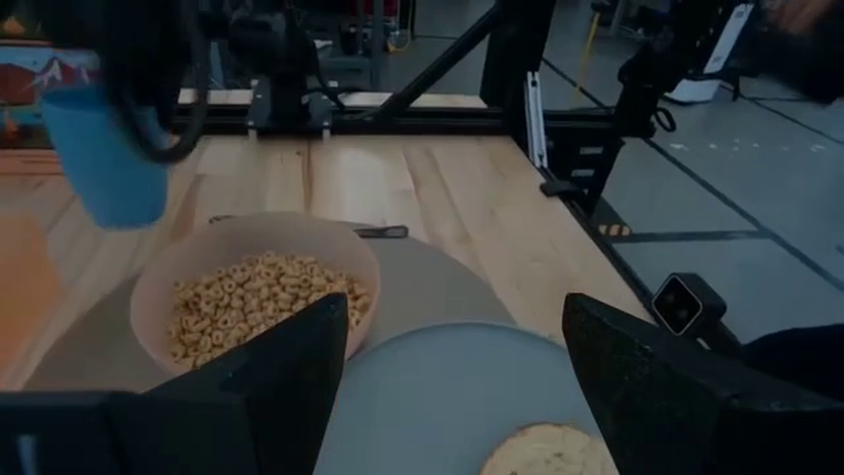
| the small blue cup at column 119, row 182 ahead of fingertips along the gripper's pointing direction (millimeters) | 227 |
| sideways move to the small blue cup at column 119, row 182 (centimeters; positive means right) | -24.8 |
